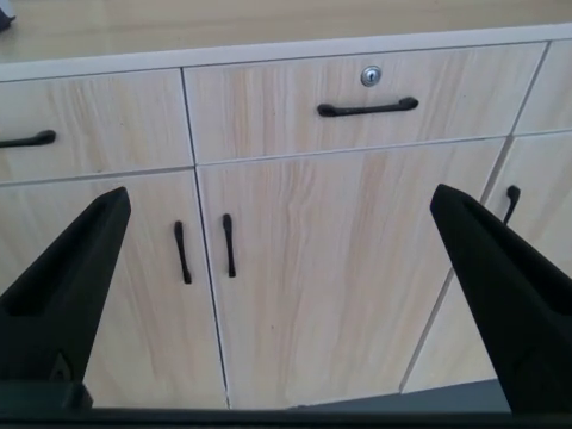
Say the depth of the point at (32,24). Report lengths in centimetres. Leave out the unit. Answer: 50.6
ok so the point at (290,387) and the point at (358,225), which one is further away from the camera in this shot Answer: point at (290,387)
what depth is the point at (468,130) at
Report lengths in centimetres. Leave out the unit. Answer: 58.3
